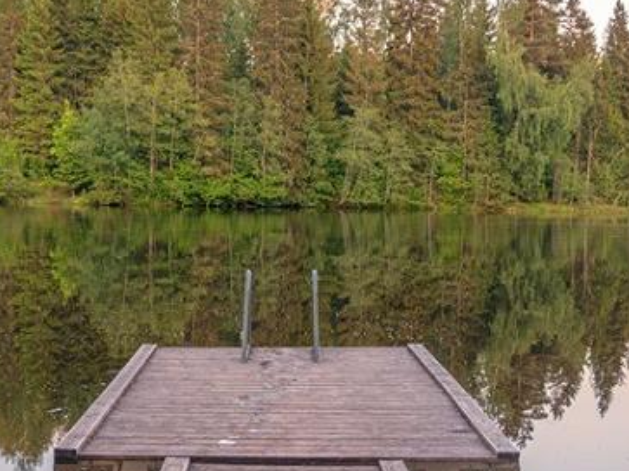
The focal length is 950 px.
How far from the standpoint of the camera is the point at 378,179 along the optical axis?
5747 centimetres

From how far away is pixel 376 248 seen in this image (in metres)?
31.4

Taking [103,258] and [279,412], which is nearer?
[279,412]

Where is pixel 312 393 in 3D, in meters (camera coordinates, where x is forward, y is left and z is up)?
(9.39, 0.02, -1.58)

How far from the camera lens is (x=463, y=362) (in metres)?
13.7

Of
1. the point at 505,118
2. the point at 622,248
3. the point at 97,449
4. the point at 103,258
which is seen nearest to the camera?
the point at 97,449

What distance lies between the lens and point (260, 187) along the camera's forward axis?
181 ft

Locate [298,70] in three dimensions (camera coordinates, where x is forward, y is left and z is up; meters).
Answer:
(57.30, 0.95, 9.96)

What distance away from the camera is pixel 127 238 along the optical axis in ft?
109

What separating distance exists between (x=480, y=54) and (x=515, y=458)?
183 ft

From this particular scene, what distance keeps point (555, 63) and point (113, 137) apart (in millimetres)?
28293

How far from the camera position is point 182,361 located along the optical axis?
10964 mm

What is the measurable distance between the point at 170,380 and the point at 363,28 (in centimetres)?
5630

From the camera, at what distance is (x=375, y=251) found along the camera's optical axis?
30.1m

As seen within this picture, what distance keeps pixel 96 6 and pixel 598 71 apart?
110 ft

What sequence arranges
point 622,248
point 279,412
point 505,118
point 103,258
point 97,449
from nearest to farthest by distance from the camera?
point 97,449
point 279,412
point 103,258
point 622,248
point 505,118

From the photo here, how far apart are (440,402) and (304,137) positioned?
47.7 m

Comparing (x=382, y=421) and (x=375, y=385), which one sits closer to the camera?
(x=382, y=421)

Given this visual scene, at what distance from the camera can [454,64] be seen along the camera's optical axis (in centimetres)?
6201

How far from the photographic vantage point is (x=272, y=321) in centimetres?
1689

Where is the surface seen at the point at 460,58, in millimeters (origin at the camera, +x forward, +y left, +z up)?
(60924, -9249, 11295)

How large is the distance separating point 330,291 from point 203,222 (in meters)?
23.6

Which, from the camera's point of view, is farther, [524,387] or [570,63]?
[570,63]
